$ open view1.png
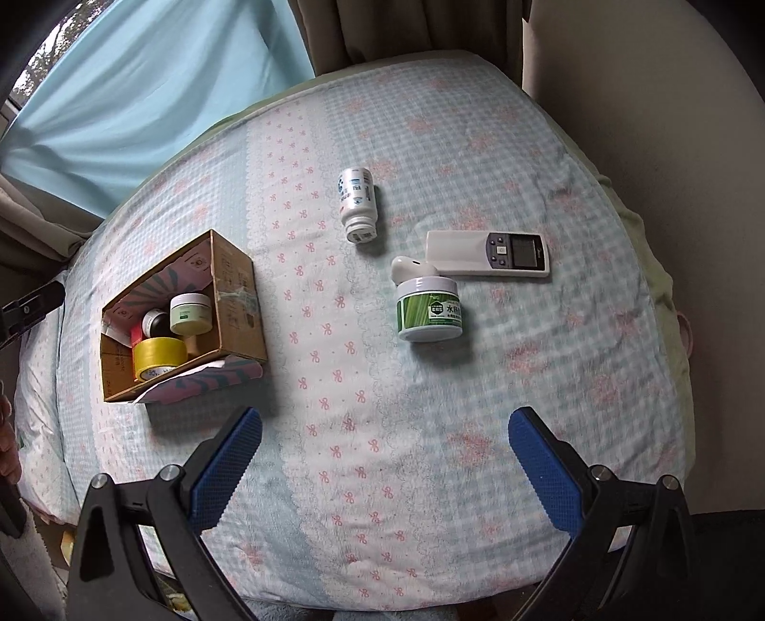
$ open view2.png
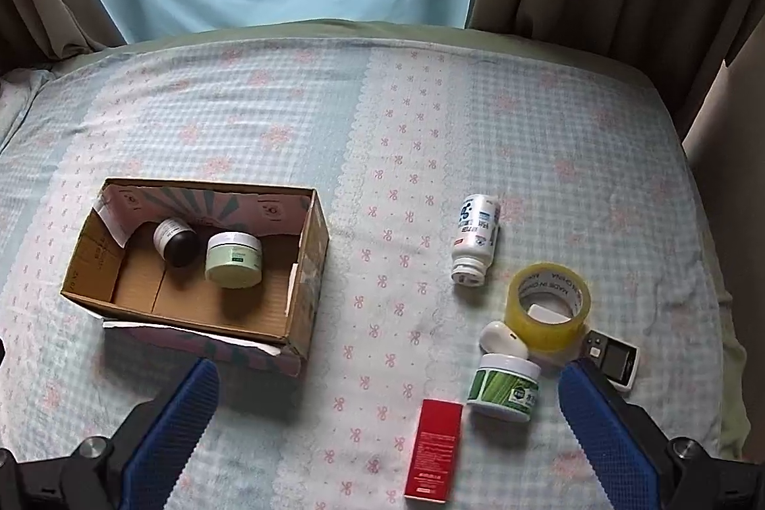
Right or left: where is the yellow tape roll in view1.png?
left

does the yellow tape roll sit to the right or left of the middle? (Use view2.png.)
right

